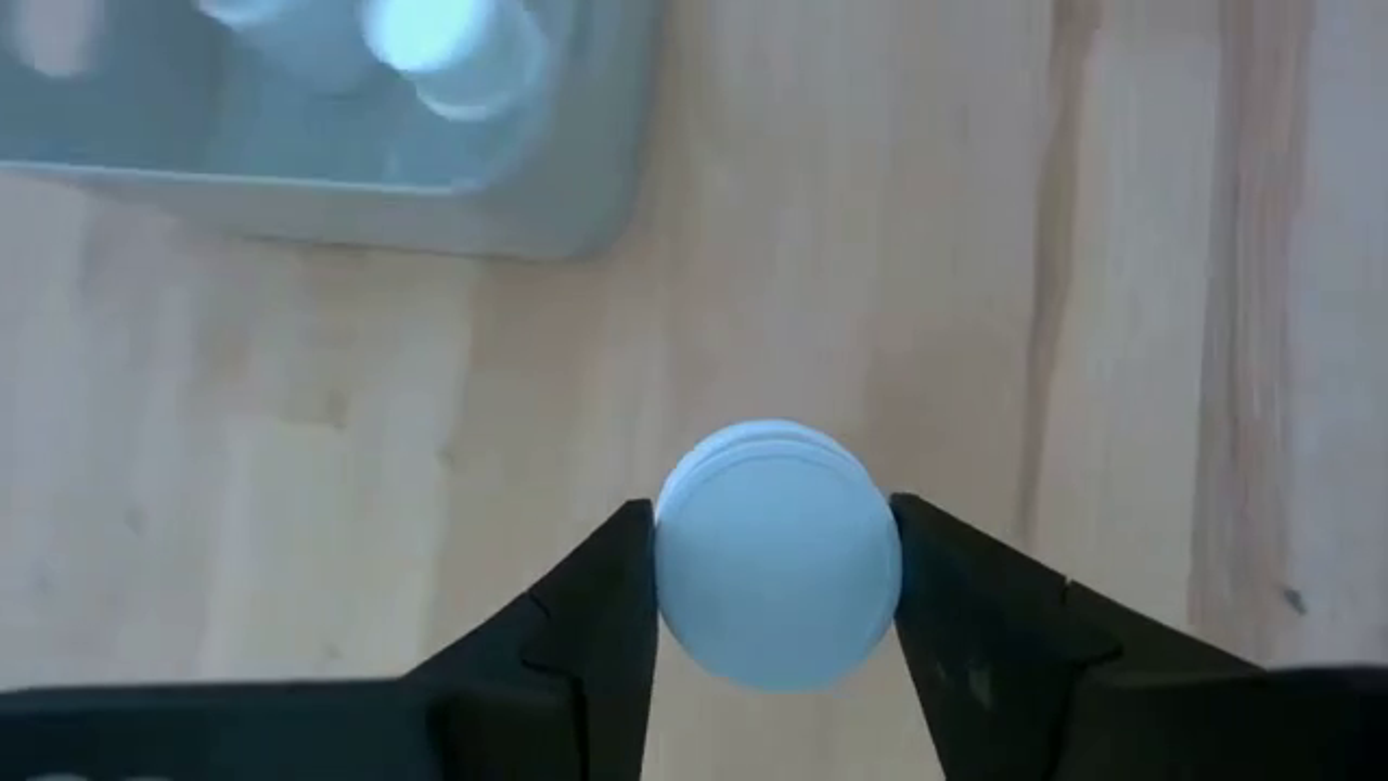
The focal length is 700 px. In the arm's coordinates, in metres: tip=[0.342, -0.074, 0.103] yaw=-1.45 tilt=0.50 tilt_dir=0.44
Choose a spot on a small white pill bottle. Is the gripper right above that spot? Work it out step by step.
Small white pill bottle: at (775, 558)
Going straight down, the gripper lands at: (764, 519)
Error right in the image ≈ 0.002 m
Error up in the image ≈ -0.005 m
Image right, in the arm's axes = (cos(yaw), sin(yaw)) = (cos(-1.45), sin(-1.45)) = (0.121, -0.993)
Image up, in the arm's axes = (-sin(yaw), cos(yaw)) = (0.993, 0.121)
Move = error right · image right + error up · image up = 0.002 · (0.121, -0.993) + (-0.005) · (0.993, 0.121) = (-0.005, -0.003) m
Goal = tip + move = (0.342, -0.074) + (-0.005, -0.003) = (0.337, -0.077) m
Length of the move = √((-0.005)² + (-0.003)²) = 0.006 m
Lined up (within 0.02 m)? 0.006 < 0.02, so yes
